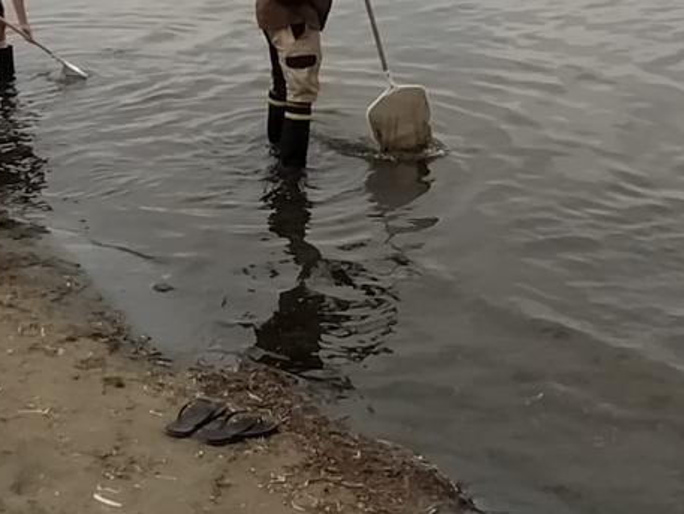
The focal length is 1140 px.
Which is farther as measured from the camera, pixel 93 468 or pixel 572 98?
pixel 572 98

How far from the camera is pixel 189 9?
52.0ft

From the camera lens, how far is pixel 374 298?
7073 mm

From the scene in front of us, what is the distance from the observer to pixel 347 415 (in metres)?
5.76

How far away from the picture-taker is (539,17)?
47.9ft

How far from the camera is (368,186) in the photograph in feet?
29.3

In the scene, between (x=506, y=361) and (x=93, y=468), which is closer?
(x=93, y=468)

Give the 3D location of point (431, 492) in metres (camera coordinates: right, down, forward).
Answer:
(0.39, 1.02, 5.02)

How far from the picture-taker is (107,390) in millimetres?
5534

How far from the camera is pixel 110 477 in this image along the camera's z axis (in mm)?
4739

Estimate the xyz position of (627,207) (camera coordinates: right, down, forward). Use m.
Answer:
(2.06, -0.36, 8.37)

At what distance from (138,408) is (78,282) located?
2.03 metres

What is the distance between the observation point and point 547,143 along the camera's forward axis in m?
9.77

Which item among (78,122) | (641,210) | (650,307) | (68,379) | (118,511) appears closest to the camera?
(118,511)

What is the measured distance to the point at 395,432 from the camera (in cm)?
563

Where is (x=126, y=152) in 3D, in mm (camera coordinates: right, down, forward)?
(-1891, -919, 9879)

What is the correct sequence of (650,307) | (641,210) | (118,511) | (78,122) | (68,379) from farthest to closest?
(78,122) → (641,210) → (650,307) → (68,379) → (118,511)

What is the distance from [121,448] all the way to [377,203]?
402 centimetres

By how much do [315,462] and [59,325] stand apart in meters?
1.99

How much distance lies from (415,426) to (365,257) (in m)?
2.18

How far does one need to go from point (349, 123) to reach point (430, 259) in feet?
10.5

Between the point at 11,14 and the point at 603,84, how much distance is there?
8417mm

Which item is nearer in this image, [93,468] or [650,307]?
[93,468]
